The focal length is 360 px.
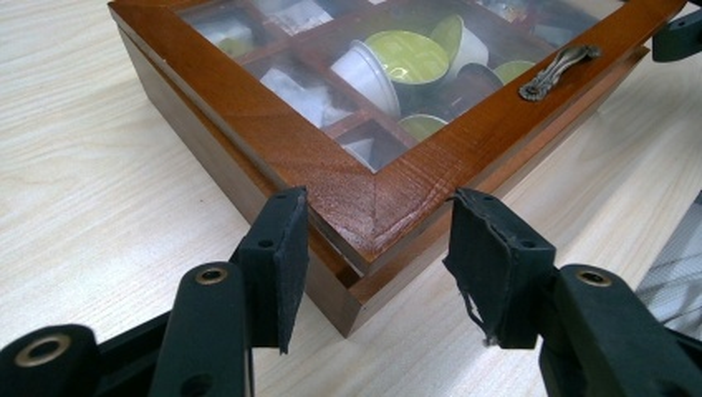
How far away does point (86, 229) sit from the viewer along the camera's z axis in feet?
0.572

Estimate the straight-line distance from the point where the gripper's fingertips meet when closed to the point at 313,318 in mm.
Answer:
73

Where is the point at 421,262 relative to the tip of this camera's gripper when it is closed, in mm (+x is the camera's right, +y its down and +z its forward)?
(21, 20, 45)

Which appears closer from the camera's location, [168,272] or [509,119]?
[509,119]

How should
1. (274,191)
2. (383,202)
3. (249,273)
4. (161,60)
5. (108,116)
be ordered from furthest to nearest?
(108,116) → (161,60) → (274,191) → (383,202) → (249,273)

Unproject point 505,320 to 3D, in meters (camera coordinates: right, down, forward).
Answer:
(0.033, 0.026, 0.076)

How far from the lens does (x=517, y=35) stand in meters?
0.223

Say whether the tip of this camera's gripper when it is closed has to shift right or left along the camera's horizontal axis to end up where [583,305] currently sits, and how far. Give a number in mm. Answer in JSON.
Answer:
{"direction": "right", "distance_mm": 29}

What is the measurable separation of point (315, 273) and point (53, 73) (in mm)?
233

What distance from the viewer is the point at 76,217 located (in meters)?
0.177

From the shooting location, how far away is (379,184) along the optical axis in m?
0.104

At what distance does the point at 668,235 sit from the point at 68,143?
0.352 meters

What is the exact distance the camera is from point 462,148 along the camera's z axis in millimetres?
120

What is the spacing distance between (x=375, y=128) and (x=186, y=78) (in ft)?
0.269

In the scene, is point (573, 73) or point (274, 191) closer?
point (274, 191)

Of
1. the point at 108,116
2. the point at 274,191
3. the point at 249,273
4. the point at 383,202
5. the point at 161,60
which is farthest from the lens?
the point at 108,116

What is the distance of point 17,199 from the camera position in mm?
179

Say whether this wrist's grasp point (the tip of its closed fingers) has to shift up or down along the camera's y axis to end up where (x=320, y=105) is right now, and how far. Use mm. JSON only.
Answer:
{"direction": "up", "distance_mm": 52}

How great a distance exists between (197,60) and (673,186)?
0.295 meters

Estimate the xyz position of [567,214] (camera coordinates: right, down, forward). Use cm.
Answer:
(12.8, 0.9, 21.2)

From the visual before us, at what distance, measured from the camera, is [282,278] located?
7.4 cm

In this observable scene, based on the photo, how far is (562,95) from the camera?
5.93 inches

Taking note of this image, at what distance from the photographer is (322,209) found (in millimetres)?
97

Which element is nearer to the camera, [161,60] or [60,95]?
[161,60]

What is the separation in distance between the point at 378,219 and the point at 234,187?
0.096m

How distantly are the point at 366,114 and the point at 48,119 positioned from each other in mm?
190

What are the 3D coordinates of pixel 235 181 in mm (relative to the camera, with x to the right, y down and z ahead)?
(-51, -8, 160)
